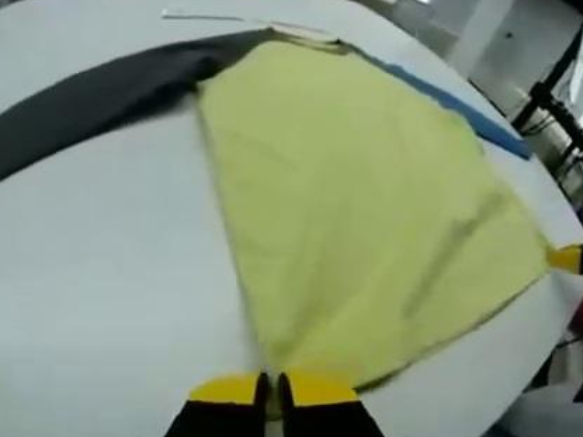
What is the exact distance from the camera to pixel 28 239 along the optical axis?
4.64 inches

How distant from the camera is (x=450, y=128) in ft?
1.069

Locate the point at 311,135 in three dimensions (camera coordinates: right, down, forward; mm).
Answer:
(15, -63, 221)

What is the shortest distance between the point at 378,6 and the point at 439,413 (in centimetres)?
323.2

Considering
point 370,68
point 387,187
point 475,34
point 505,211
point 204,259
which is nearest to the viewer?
point 204,259

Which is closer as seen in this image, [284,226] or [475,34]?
[284,226]

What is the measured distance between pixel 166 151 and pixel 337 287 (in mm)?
138

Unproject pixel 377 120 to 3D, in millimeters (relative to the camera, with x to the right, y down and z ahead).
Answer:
(83, -95, 269)

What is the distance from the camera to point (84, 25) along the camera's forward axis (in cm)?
30.1

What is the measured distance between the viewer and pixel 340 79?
307 mm

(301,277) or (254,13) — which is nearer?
(301,277)

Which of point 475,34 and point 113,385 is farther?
point 475,34

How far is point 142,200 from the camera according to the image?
0.509ft

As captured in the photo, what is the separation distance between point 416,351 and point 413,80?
0.408 meters

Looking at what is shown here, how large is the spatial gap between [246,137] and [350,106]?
0.408 feet

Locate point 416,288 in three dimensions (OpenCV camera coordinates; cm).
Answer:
(7.5, 4.0, 16.3)

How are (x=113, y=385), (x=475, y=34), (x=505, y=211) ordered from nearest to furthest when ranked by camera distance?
(x=113, y=385)
(x=505, y=211)
(x=475, y=34)

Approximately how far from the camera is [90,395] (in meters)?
0.087

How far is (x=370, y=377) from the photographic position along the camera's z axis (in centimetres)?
12.5

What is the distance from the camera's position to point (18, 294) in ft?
0.325

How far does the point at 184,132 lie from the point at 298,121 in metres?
0.088

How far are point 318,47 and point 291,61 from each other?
0.305 ft

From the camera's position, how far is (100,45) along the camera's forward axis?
26.0 cm
